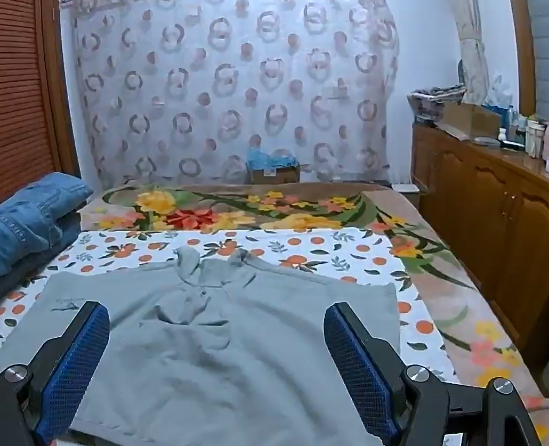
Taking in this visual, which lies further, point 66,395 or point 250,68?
point 250,68

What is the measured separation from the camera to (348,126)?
2.080m

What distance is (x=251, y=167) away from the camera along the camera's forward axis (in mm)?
2066

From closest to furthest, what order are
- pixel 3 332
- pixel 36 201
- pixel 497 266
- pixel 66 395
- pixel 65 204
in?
pixel 66 395 → pixel 3 332 → pixel 36 201 → pixel 65 204 → pixel 497 266

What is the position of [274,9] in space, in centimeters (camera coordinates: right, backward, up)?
(5.9, -181.7, 135.9)

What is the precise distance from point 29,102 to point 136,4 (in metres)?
1.237

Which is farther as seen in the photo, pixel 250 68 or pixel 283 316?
pixel 250 68

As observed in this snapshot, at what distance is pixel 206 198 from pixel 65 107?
138.9cm

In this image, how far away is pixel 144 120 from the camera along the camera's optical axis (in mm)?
2064

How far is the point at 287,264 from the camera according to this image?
41.1cm

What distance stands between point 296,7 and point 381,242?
1947 mm

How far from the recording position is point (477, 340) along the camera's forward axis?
57.5 centimetres

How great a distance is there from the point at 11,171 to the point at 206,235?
101.3 cm

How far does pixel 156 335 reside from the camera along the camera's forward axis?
28.5 cm

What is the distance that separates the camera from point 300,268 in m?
0.403

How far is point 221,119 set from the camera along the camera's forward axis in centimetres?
208.2

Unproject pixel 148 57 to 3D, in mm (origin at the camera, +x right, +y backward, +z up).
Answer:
(-800, -1902, 1114)

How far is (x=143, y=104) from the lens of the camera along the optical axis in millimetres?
2022

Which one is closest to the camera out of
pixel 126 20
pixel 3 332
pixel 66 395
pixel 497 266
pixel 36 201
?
pixel 66 395

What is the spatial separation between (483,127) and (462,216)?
48.3cm

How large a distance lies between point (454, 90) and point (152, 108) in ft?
6.501

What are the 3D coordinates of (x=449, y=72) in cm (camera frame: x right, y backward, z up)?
(128.9, -194.1, 103.4)
